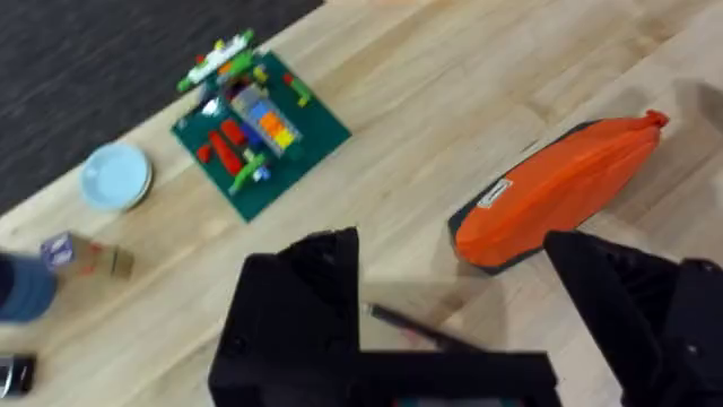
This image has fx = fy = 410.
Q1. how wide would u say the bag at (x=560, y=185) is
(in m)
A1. 0.083

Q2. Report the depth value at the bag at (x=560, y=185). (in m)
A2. 0.364

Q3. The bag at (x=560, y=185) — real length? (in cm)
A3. 23.4

